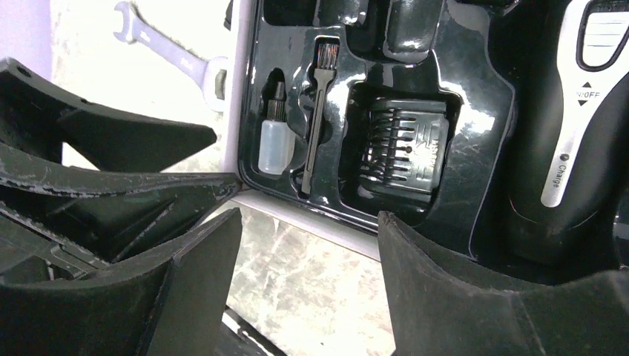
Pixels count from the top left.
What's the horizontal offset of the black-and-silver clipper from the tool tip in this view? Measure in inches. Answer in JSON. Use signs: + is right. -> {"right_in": 3.8}
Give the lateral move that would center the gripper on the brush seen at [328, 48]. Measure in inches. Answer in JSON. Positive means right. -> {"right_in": 0.4}
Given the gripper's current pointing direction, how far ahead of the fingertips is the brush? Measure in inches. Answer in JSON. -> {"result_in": 2.9}
